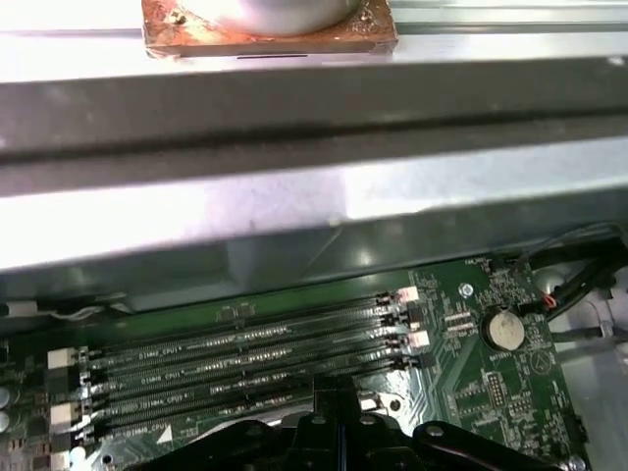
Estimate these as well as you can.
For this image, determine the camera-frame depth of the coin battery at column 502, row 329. Depth: 19.7 centimeters.
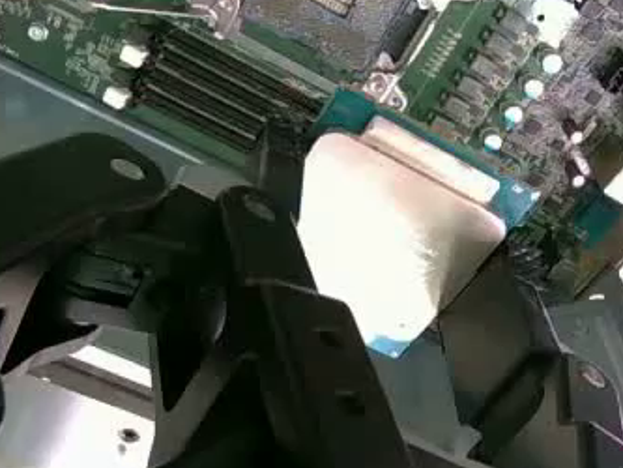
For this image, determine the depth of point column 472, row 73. Depth: 31.2 centimeters.
